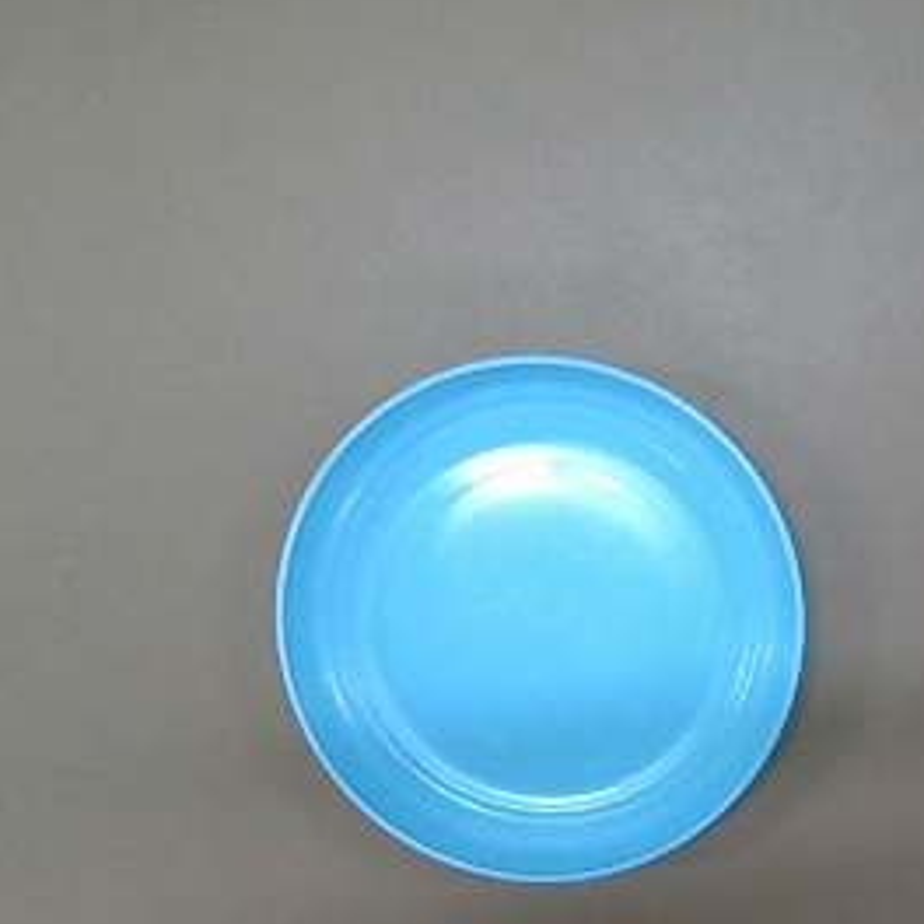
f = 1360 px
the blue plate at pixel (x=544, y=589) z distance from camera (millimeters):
521
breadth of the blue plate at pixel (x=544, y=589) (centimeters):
19.6
